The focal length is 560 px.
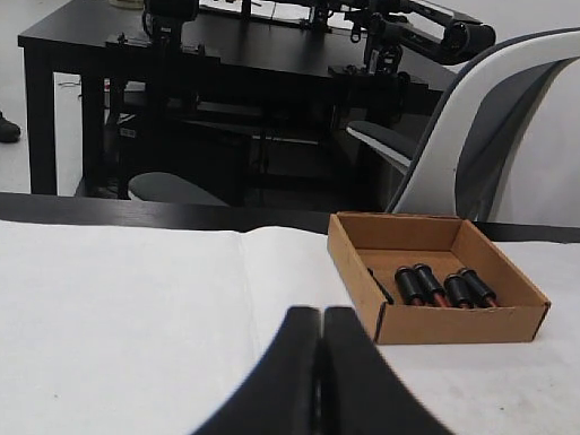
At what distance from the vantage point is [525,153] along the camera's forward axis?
1346 mm

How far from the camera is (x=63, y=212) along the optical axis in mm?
559

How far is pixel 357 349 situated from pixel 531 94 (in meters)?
0.823

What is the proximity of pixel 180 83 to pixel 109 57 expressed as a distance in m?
0.153

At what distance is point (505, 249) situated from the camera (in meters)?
0.636

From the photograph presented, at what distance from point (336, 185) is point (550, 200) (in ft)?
3.659

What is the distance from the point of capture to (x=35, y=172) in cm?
131.2

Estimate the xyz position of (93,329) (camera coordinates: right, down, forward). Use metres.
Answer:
(-0.141, 0.080, 0.414)

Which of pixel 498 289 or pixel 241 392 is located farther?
pixel 498 289

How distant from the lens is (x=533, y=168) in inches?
51.90

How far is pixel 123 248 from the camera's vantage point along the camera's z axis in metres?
0.518

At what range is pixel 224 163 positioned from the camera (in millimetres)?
1921

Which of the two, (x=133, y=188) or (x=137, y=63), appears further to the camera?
(x=137, y=63)

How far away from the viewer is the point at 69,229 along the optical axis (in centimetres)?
53.2

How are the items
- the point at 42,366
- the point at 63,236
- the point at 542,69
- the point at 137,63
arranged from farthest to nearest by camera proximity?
the point at 137,63 → the point at 542,69 → the point at 63,236 → the point at 42,366

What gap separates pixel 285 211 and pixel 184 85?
2.331 ft

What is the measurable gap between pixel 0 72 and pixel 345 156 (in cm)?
189.1

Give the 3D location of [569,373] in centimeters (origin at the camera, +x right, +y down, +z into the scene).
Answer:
(22.5, 12.5, 44.8)

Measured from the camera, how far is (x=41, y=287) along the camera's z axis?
449 mm

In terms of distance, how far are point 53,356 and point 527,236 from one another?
0.539 m

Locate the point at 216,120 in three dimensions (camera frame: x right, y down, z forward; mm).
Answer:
(-314, -417, 2395)

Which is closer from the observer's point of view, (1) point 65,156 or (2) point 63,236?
(2) point 63,236

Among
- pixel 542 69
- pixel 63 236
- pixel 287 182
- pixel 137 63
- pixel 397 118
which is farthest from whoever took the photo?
pixel 287 182
